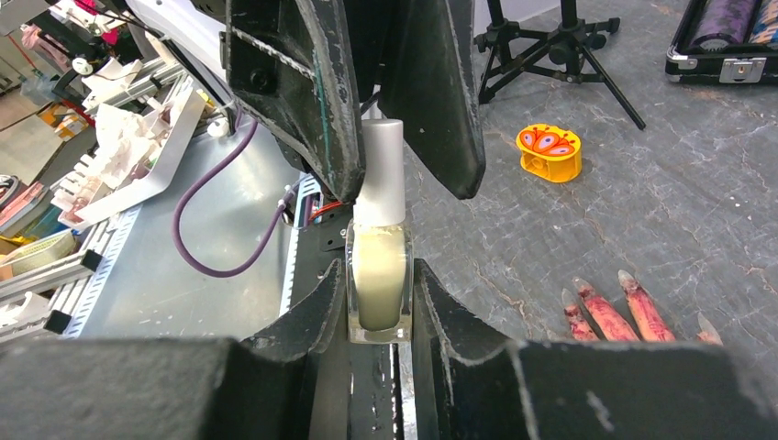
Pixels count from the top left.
The physical width of the bottle comes out to 1.9 centimeters.
Along the camera's viewing axis, the bottle is 11.5 centimeters out.
The physical length of the bottle comes to roughly 6.7 centimeters.
The distance between the lens and the white cap at pixel (379, 206) is 11.7 centimeters.
